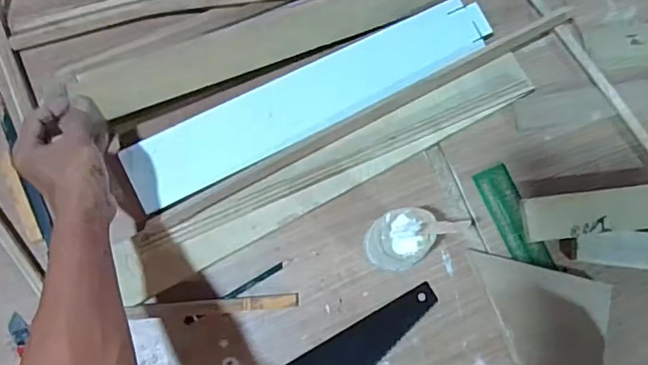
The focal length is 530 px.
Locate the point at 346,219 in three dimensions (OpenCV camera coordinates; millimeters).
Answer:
(27, 45, 637)

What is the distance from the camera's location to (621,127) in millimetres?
672

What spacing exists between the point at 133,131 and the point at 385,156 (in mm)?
305

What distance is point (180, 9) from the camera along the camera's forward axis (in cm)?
65.4

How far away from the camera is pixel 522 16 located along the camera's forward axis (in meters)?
0.71

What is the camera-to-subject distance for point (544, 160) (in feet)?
2.20

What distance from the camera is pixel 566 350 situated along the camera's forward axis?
0.60 metres

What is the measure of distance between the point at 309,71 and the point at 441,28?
0.17 m

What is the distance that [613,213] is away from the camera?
63.1cm

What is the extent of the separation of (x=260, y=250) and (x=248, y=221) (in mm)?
36

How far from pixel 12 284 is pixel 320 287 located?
1.178ft

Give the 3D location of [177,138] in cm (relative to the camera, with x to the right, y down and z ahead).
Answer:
(-17.2, -5.0, 62.4)

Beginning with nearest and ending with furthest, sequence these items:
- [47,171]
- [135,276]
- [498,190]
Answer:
[47,171] < [135,276] < [498,190]

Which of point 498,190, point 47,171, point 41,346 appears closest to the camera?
point 41,346

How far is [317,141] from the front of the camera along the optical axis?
627 mm

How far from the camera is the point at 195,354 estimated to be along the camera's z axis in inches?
23.19

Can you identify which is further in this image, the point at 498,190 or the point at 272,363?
the point at 498,190

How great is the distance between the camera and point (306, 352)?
1.954 ft

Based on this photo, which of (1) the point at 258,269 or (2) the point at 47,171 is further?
(1) the point at 258,269

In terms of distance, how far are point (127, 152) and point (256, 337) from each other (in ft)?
0.85

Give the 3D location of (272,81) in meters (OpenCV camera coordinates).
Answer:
(-0.062, -0.121, 0.646)

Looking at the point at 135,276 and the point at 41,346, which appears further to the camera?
the point at 135,276

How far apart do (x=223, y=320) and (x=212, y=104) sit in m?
0.25
